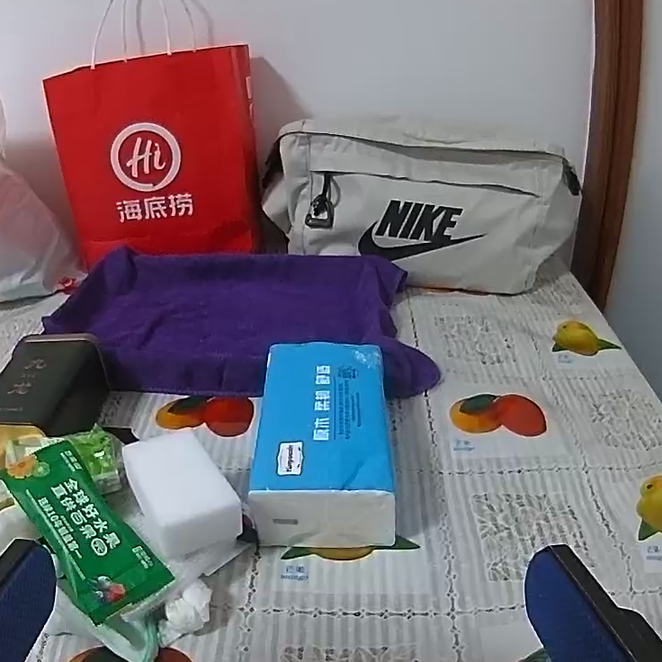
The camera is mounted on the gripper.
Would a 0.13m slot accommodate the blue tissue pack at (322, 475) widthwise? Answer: yes
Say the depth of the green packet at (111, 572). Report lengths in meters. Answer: 0.294m
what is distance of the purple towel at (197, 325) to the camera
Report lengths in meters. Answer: 0.570m
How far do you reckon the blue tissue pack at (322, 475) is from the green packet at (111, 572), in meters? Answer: 0.136m
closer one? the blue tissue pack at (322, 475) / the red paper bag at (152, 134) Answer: the blue tissue pack
